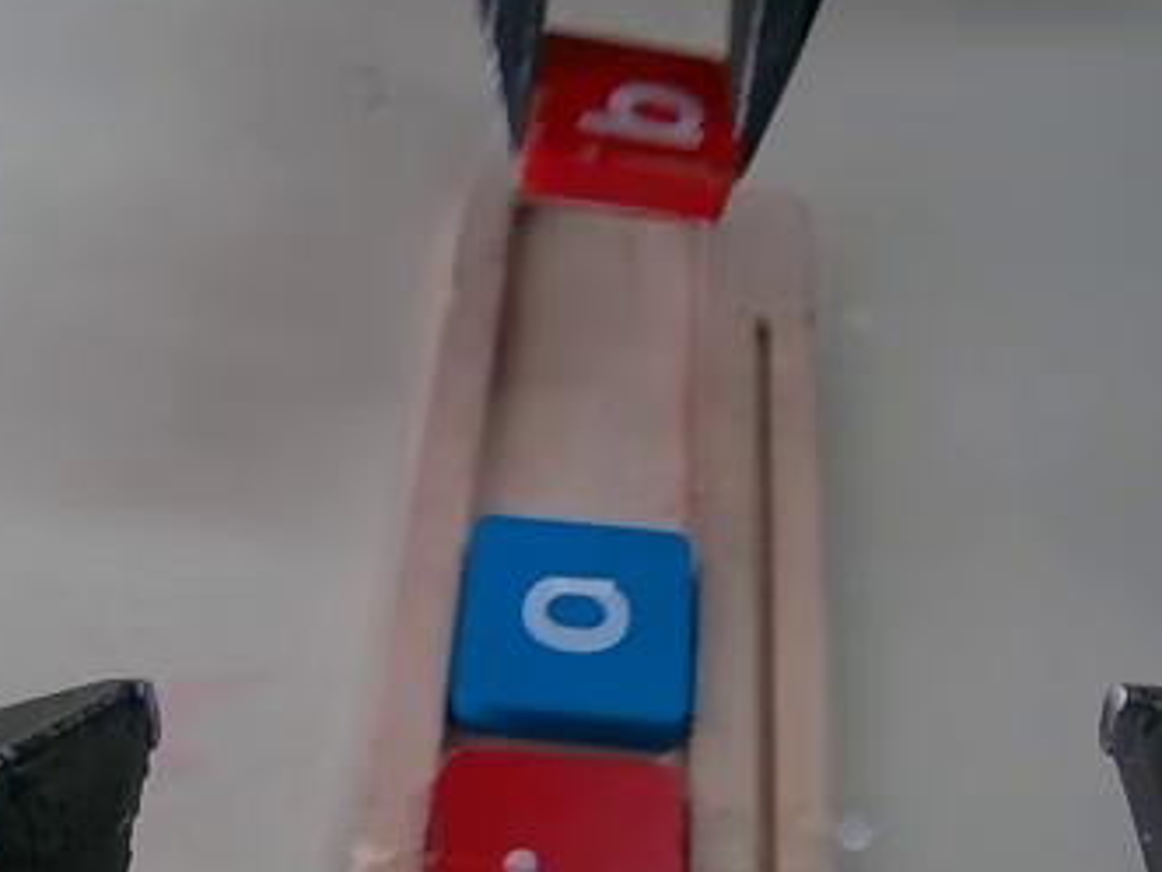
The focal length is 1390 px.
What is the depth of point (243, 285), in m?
0.232
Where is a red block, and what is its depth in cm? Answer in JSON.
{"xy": [558, 852], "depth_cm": 16.9}
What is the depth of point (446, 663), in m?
0.187
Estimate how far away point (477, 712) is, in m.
0.181
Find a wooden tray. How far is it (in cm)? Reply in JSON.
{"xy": [621, 379], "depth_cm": 22.0}
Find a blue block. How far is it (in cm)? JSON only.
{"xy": [572, 635], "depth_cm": 18.5}
